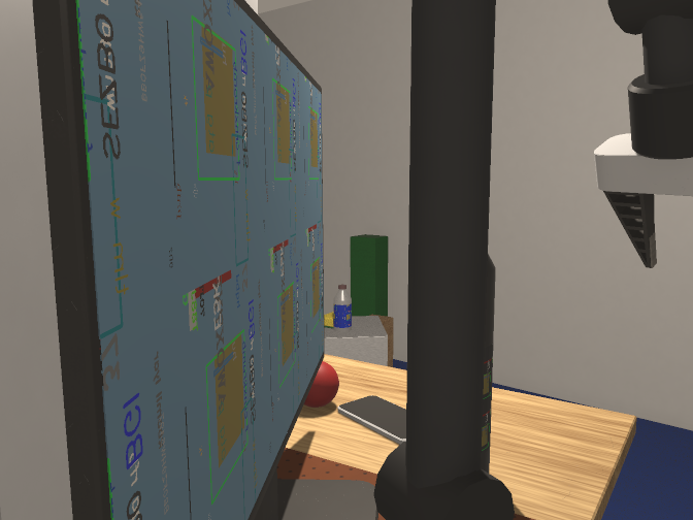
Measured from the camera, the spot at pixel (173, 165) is 0.259 m away.
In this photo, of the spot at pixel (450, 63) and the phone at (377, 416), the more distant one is the phone at (377, 416).
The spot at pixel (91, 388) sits 0.194 m from the camera.
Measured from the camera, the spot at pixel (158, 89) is 0.243 m away.
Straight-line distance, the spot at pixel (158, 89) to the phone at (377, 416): 0.616 m.
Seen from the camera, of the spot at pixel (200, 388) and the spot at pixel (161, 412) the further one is the spot at pixel (200, 388).
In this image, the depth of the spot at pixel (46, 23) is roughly 0.177 m.
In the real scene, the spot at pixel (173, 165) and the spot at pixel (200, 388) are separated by 0.112 m, point to point.
